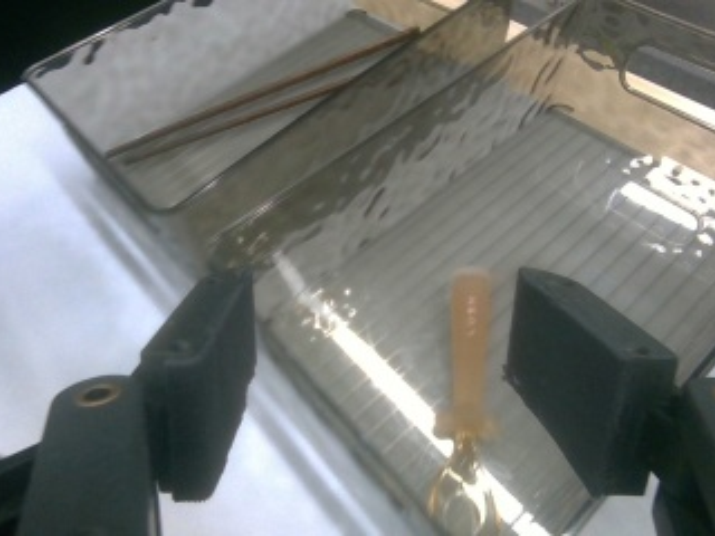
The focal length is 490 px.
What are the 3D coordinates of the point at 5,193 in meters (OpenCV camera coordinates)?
(-0.241, -0.051, 0.321)

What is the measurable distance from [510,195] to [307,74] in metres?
0.18

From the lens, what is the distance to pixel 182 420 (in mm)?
66

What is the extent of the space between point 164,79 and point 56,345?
0.619ft

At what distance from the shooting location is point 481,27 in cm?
29.2

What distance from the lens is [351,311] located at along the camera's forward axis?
25.4cm

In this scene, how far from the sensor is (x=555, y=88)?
318mm

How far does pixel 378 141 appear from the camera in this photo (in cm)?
22.5

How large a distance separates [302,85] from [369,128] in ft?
0.39

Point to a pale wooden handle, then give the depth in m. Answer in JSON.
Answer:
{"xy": [470, 336], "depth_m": 0.230}

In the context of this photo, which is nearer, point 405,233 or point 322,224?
point 322,224

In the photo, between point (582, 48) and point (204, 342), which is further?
point (582, 48)

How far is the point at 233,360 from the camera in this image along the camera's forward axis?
3.20 inches

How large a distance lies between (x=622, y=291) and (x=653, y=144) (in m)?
0.11

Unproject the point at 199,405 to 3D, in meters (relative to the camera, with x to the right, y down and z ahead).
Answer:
(-0.022, 0.019, 0.067)

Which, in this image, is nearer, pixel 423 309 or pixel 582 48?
pixel 423 309

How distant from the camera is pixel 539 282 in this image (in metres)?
0.09

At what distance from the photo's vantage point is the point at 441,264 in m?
0.27
